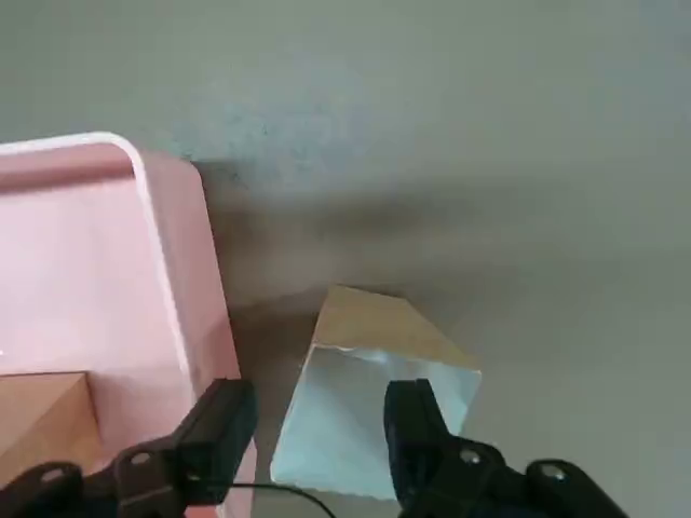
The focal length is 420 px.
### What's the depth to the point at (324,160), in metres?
About 0.260 metres from the camera.

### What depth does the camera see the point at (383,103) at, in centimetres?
Somewhere near 25.3 centimetres.

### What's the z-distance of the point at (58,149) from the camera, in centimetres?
Somewhere near 16.3 centimetres.

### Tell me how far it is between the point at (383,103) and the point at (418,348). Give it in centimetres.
That's roughly 15.3 centimetres.

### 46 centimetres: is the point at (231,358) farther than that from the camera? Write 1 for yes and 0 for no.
0

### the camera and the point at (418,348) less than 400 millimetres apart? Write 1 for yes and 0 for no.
1

